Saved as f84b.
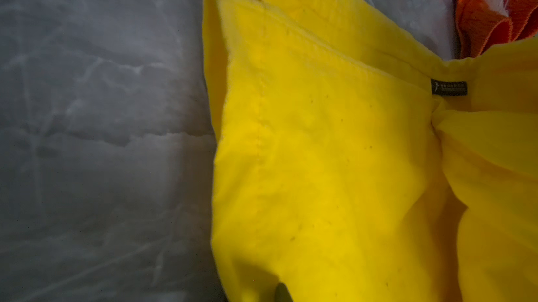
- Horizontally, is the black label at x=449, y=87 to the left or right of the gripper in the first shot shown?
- Right.
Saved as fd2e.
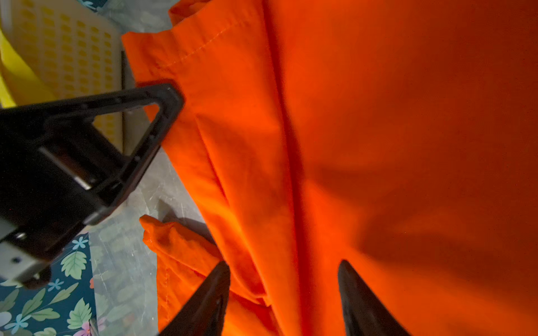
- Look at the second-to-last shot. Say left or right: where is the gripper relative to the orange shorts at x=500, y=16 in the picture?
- Left.
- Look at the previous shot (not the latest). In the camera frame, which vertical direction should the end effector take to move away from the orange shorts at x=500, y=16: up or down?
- Down.
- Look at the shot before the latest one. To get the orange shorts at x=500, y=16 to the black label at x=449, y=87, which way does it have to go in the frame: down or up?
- Down.
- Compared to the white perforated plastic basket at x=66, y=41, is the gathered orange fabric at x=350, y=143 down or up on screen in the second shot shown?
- Down.
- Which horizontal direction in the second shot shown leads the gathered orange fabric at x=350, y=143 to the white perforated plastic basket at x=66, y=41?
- Left.
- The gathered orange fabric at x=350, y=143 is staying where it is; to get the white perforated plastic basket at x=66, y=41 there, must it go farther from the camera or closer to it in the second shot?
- Closer.
